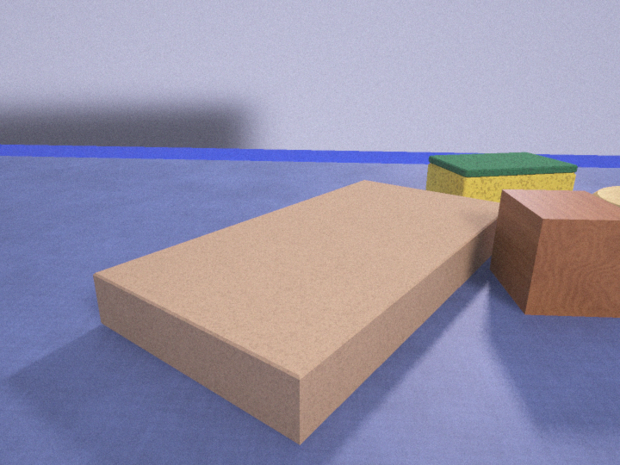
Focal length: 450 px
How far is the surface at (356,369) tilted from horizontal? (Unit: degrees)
~90 degrees

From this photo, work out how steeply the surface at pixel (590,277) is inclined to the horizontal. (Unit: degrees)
~90 degrees

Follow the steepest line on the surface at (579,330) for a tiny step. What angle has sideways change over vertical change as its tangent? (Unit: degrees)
~90 degrees

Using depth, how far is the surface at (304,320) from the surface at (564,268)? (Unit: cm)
~12.7 centimetres

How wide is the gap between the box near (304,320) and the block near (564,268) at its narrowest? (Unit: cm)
~0.5 centimetres

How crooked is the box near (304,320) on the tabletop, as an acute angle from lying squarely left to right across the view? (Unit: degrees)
~53 degrees

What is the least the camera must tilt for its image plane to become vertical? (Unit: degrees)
~20 degrees

